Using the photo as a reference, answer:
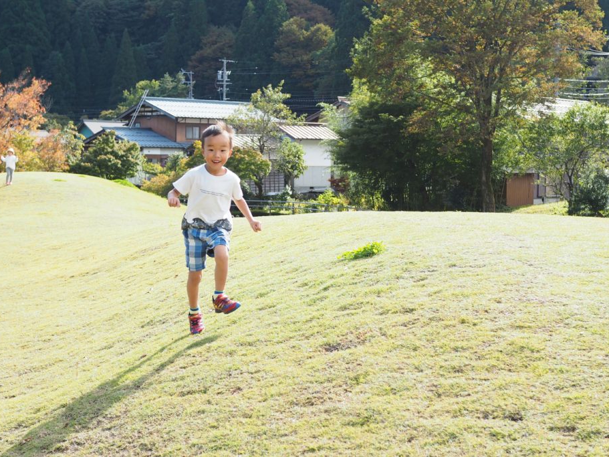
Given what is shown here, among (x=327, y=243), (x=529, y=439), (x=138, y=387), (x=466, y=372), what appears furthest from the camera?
(x=327, y=243)

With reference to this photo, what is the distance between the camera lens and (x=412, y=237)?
27.7 feet

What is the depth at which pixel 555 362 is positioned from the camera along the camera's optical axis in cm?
430

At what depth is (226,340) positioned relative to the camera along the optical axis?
592 centimetres

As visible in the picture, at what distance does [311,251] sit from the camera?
9.07 m

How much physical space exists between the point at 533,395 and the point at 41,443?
136 inches

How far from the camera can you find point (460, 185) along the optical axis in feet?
96.7

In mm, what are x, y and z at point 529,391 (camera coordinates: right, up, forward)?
(1411, -1021, 3995)

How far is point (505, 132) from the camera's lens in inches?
1088

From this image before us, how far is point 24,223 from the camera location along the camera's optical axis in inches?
875

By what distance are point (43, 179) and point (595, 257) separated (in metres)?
28.6

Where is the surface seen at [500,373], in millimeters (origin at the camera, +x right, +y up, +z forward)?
(1308, -969, 4241)

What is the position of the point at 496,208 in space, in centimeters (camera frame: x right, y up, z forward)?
(896, 94, 2965)

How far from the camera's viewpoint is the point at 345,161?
3034 centimetres

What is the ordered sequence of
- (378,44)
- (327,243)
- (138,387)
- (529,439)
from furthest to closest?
(378,44) > (327,243) > (138,387) > (529,439)

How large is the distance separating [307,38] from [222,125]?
66.4 metres

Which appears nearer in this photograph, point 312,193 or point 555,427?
point 555,427

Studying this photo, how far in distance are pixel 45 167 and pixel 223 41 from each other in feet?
139

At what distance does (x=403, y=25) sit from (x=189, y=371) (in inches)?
872

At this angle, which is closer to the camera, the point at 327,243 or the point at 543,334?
the point at 543,334

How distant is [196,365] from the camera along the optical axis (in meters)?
5.44

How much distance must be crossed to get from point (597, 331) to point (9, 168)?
2802 centimetres

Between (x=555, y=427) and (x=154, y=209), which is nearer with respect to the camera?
(x=555, y=427)
